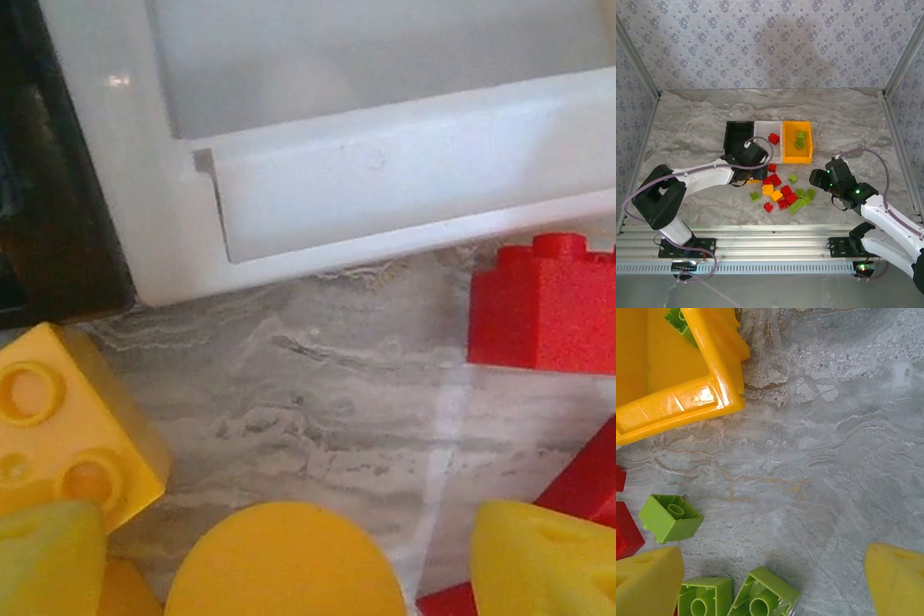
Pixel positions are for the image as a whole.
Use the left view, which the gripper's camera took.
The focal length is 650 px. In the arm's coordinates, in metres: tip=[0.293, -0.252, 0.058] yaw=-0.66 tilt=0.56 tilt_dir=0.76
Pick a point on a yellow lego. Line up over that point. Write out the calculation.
Yellow lego: pixel (12, 424)
Spot straight below the gripper: (284, 535)
Offset right in the image ≈ -0.040 m
Offset up in the image ≈ 0.016 m
Image right, in the arm's axes = (cos(yaw), sin(yaw)) = (cos(-0.66), sin(-0.66)) = (0.790, -0.613)
Image up, in the arm's axes = (-sin(yaw), cos(yaw)) = (0.613, 0.790)
Move = offset right · image right + offset up · image up = -0.040 · (0.790, -0.613) + 0.016 · (0.613, 0.790) = (-0.022, 0.037) m
New position = tip + move = (0.293, -0.252) + (-0.022, 0.037) = (0.271, -0.215) m
Distance to move = √((-0.022)² + 0.037²) = 0.043 m
Lined up to begin with (within 0.02 m)? 0.043 ≥ 0.02, so no
